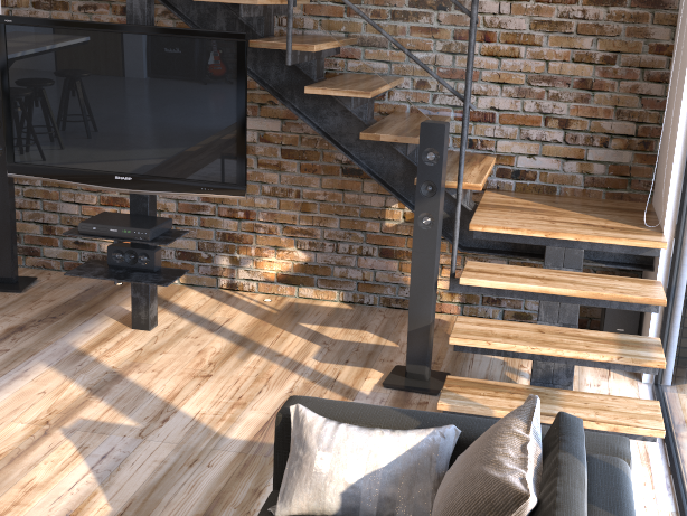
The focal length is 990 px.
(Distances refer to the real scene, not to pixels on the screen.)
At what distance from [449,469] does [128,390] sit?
2.19 m

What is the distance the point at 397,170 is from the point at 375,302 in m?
0.98

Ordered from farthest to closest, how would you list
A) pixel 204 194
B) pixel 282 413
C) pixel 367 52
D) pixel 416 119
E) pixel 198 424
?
pixel 416 119 → pixel 204 194 → pixel 367 52 → pixel 198 424 → pixel 282 413

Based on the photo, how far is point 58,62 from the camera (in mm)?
4687

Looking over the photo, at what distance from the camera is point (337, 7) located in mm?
4324

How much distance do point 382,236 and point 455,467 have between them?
316 cm

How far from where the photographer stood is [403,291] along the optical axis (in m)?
5.59

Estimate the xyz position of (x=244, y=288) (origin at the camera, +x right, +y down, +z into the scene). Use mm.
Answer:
(-573, 177, 5805)

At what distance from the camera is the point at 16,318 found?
5.20 meters

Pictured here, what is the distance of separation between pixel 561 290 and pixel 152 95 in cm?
205

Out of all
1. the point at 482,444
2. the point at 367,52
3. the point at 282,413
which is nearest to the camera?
the point at 482,444

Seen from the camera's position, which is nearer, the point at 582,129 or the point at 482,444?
the point at 482,444

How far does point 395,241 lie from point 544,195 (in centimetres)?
86

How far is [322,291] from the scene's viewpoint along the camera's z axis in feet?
18.7

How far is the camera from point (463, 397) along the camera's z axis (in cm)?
395

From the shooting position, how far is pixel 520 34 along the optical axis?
5108mm

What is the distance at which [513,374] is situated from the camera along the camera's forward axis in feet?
15.5

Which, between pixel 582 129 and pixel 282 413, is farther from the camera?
pixel 582 129

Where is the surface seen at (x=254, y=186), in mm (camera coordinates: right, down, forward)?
(-498, -402, 5636)

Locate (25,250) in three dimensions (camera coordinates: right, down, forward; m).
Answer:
(-1.90, -0.04, 6.06)

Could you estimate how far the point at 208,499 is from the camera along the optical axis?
11.4ft

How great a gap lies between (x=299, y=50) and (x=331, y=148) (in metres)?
1.02

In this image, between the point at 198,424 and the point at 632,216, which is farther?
the point at 632,216
